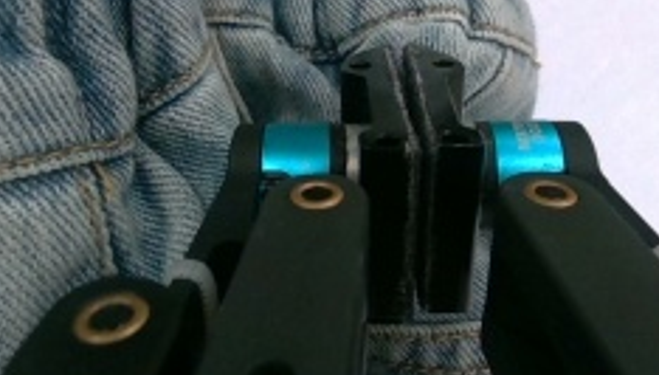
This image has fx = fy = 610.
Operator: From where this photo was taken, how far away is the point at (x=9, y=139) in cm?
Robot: About 10.2 centimeters from the camera.
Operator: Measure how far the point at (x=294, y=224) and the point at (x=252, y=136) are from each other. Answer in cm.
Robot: It's about 2.8 centimeters.
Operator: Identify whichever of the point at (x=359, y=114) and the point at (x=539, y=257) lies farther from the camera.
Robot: The point at (x=359, y=114) is the farther one.
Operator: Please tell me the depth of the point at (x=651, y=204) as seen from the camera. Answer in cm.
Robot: 19.4 centimeters, roughly.
